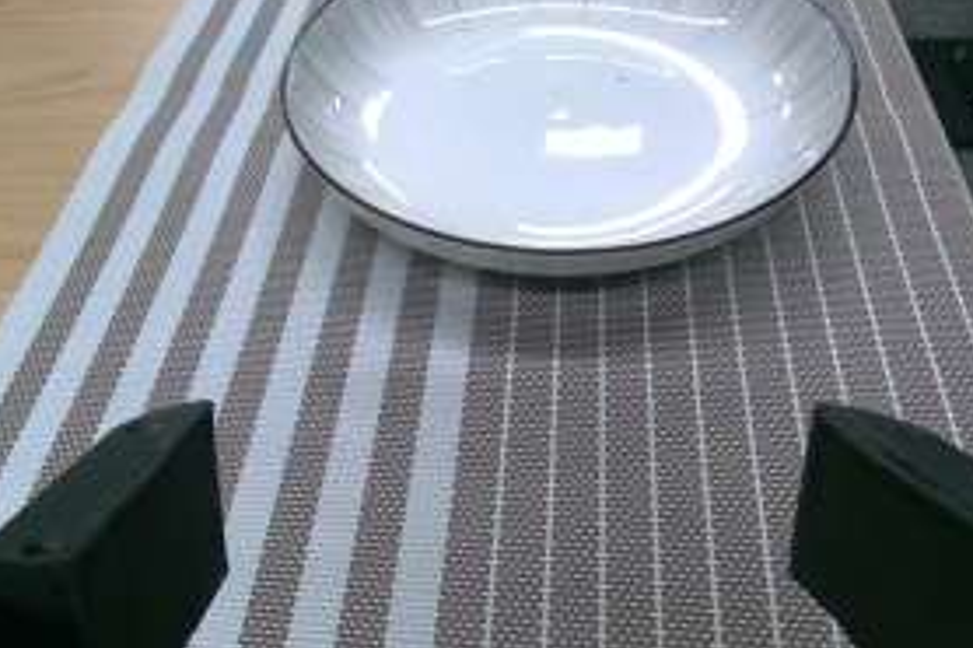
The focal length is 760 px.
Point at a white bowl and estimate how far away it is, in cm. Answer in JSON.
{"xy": [565, 127], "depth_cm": 26.8}
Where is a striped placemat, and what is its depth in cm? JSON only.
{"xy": [512, 443], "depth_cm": 20.2}
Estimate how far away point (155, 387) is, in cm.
22.2
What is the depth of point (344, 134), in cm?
26.2
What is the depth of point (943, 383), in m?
0.20
